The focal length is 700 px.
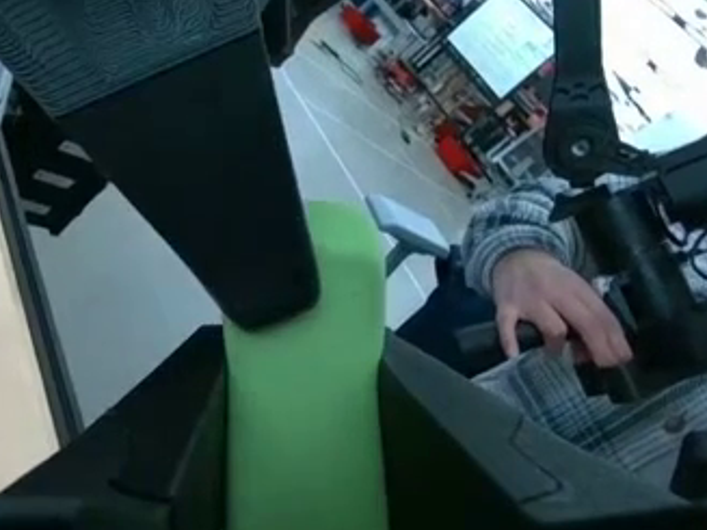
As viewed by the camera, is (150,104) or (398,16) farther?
(398,16)

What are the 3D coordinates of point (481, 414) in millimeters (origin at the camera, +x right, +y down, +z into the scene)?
(13, 16, 80)

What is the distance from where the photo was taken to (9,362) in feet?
1.173

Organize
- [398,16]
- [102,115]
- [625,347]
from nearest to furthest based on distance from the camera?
[102,115]
[625,347]
[398,16]

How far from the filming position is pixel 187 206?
87mm

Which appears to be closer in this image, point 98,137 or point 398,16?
point 98,137

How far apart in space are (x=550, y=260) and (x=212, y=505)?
57.1cm

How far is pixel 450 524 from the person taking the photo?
7.5 centimetres

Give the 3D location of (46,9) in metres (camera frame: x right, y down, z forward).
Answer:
(-0.037, -0.031, 0.079)

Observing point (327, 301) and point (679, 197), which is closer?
point (327, 301)

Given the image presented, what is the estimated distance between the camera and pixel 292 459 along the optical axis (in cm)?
9.1

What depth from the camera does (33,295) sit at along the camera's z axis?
0.402m

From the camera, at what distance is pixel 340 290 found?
0.313 feet

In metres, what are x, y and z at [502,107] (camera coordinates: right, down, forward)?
(0.964, -1.051, 4.834)

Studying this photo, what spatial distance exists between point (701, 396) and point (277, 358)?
684 millimetres

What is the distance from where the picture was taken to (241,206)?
8.8cm

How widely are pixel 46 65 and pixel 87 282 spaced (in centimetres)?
177.3

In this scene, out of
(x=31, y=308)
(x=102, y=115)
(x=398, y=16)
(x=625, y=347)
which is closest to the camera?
(x=102, y=115)

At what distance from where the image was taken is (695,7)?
403.9 centimetres

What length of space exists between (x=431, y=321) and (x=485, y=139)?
3581 millimetres

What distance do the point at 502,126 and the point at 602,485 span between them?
4.949 meters

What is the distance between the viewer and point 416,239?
145.4 cm

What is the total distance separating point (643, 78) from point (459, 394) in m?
4.471
